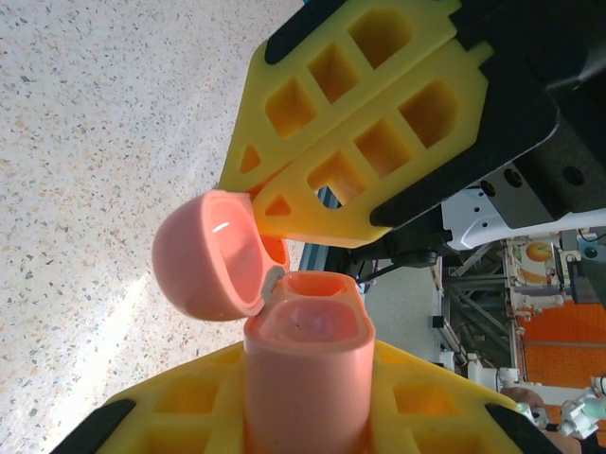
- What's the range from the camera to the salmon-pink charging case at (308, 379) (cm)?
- ~5.1 centimetres
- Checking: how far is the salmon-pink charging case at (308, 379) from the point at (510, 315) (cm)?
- ~385.8 centimetres
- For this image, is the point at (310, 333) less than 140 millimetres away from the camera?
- Yes
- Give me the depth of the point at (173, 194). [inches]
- ~11.1 inches
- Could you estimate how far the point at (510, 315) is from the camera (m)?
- ~3.322 metres
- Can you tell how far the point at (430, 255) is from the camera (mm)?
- ~431 millimetres
